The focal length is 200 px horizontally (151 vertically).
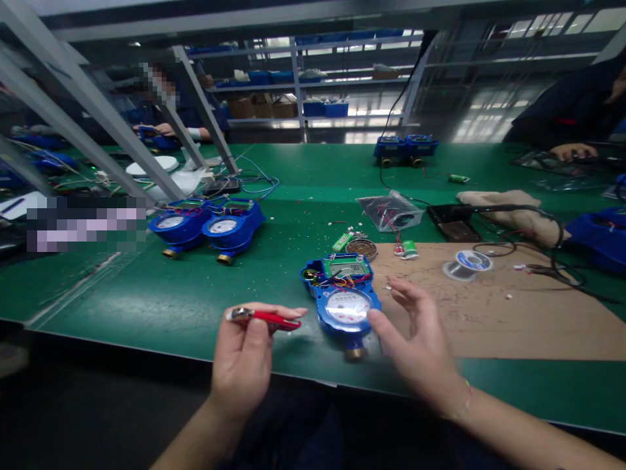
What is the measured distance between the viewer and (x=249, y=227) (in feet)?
1.48

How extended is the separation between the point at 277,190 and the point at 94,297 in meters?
0.59

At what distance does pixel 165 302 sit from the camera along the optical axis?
39.5 cm

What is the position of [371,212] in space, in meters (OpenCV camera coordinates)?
(0.161, -0.082, 0.559)

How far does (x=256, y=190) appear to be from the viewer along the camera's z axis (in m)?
0.73

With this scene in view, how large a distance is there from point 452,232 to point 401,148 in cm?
51.4

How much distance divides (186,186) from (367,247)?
723mm

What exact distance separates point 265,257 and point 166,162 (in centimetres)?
90.7

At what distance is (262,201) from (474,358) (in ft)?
2.21

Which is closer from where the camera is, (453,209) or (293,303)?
(293,303)

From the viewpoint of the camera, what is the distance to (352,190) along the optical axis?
26.90 inches

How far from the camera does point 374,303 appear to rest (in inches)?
10.61

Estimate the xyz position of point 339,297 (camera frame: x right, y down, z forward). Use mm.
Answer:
(37, 119, 287)

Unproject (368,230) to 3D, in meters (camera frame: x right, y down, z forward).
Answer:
(0.143, -0.014, 0.522)

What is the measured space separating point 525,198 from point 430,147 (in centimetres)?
40.3

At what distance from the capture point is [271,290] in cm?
39.7

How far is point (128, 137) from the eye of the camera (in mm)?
430

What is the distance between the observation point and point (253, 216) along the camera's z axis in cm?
46.0

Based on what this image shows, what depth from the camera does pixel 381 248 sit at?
0.46m
